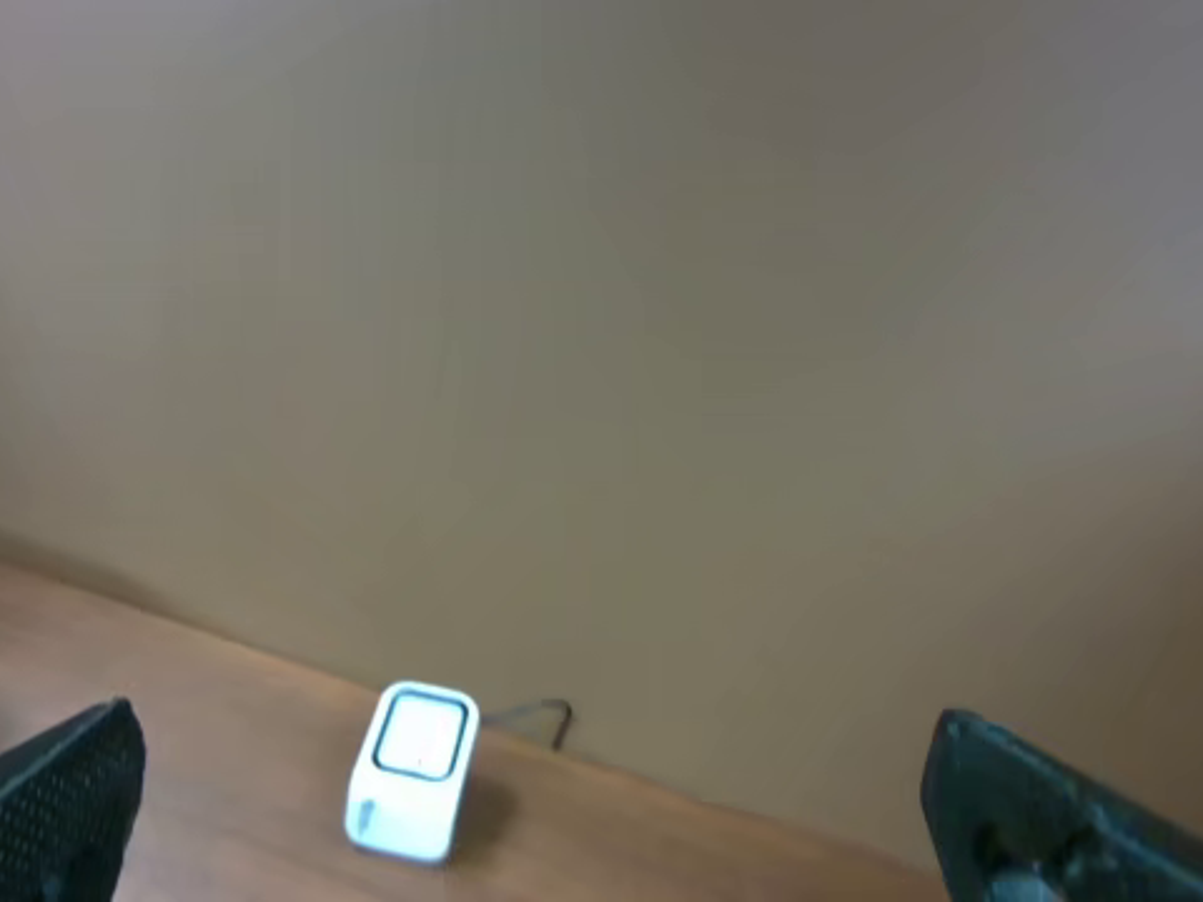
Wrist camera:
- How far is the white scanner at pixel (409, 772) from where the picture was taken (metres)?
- 0.68 m
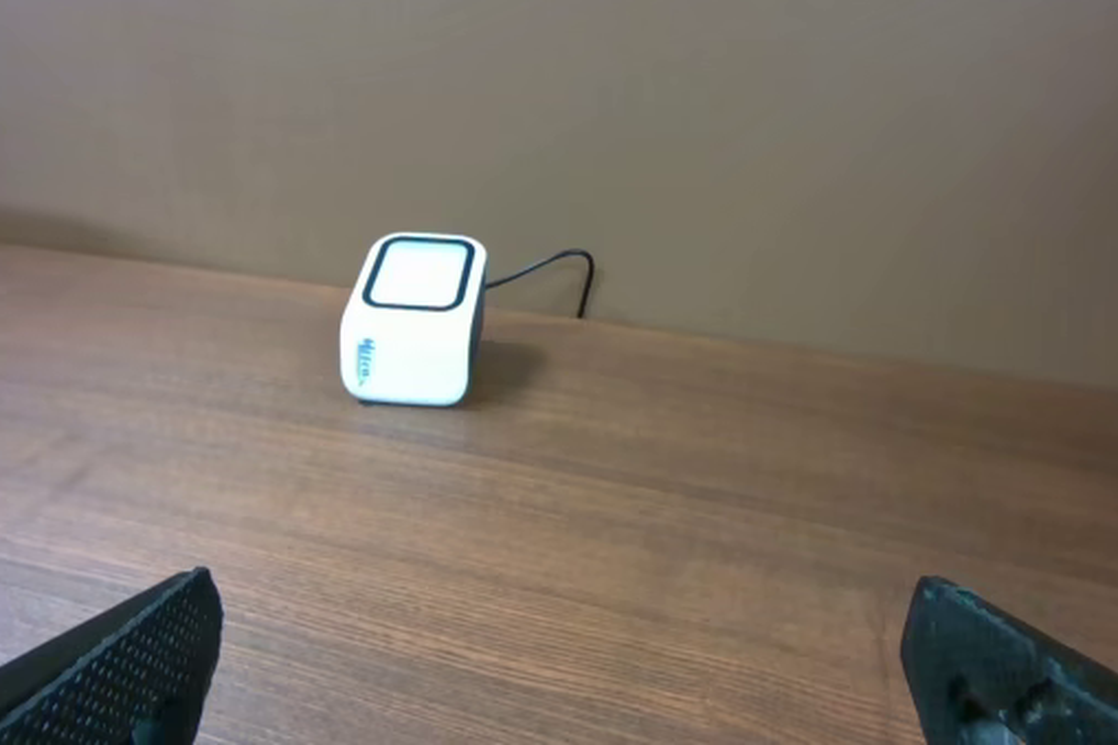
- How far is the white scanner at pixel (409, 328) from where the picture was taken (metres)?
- 0.48 m
